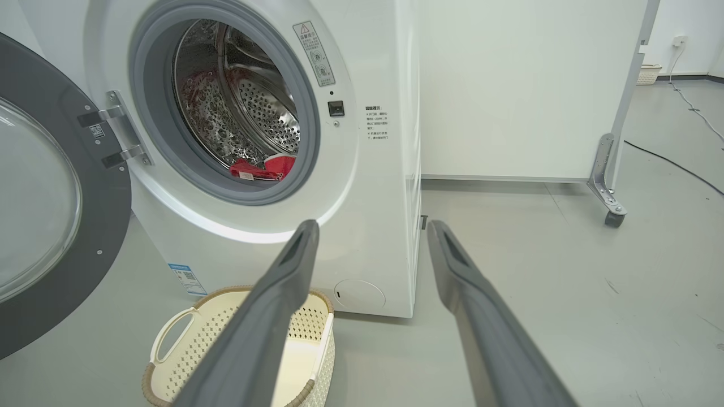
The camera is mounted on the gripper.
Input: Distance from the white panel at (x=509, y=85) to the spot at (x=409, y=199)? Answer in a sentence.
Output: The distance separating the spot at (x=409, y=199) and the white panel at (x=509, y=85) is roughly 59.4 centimeters.
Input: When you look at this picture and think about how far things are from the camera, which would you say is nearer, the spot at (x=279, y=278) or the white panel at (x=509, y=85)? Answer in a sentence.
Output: From the camera's viewpoint, the closer of the spot at (x=279, y=278) and the white panel at (x=509, y=85) is the spot at (x=279, y=278).
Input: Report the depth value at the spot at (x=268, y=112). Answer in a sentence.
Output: Looking through the camera, the spot at (x=268, y=112) is about 79.1 centimeters away.
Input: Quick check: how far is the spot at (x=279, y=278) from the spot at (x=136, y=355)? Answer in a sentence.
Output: The Euclidean distance from the spot at (x=279, y=278) to the spot at (x=136, y=355) measures 74.9 centimeters.
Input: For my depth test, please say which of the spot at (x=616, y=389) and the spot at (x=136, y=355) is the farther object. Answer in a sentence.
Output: When the spot at (x=616, y=389) and the spot at (x=136, y=355) are compared by camera distance, the farther is the spot at (x=136, y=355).
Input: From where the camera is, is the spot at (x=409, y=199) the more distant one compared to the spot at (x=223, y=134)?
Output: No
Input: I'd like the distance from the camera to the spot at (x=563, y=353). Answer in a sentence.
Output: From the look of it, the spot at (x=563, y=353) is 49.0 centimeters from the camera.
